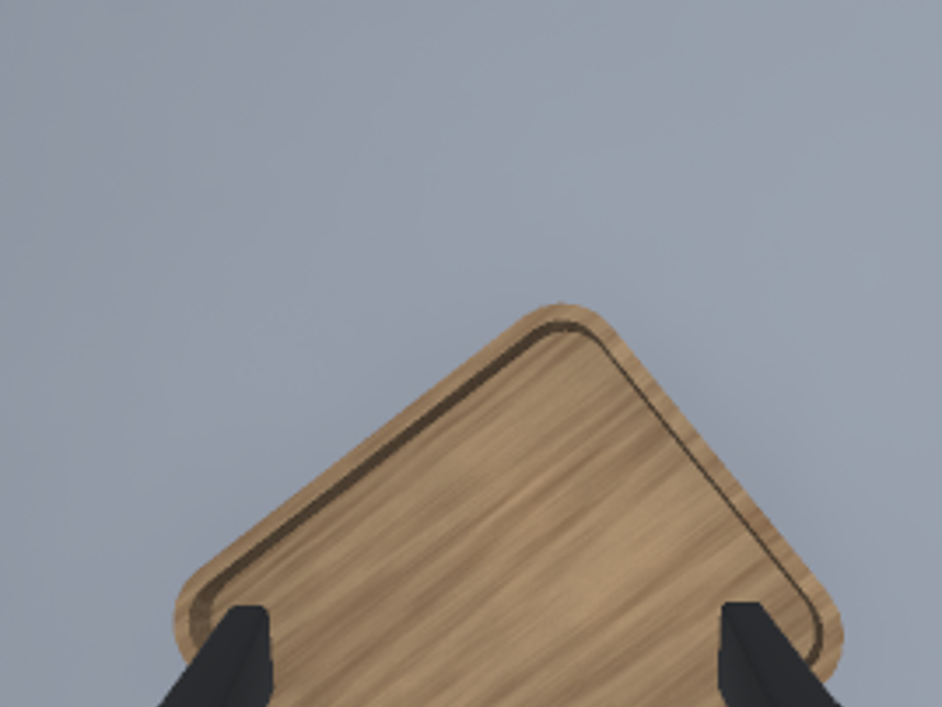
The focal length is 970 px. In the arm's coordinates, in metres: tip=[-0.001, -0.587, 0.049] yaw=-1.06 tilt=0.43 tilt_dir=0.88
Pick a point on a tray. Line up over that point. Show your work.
Tray: at (499, 631)
Going straight down, the gripper lands at: (556, 610)
Offset right in the picture ≈ -0.014 m
Offset up in the picture ≈ -0.005 m
Picture right, in the arm's axes = (cos(yaw), sin(yaw)) = (cos(-1.06), sin(-1.06)) = (0.489, -0.872)
Picture up, in the arm's axes = (-sin(yaw), cos(yaw)) = (0.872, 0.489)
Move = offset right · picture right + offset up · picture up = -0.014 · (0.489, -0.872) + (-0.005) · (0.872, 0.489) = (-0.011, 0.010) m
Goal = tip + move = (-0.001, -0.587) + (-0.011, 0.010) = (-0.012, -0.577) m
Length of the move = √((-0.011)² + 0.010²) = 0.015 m
Lined up to begin with (within 0.02 m)? 0.015 < 0.02, so yes
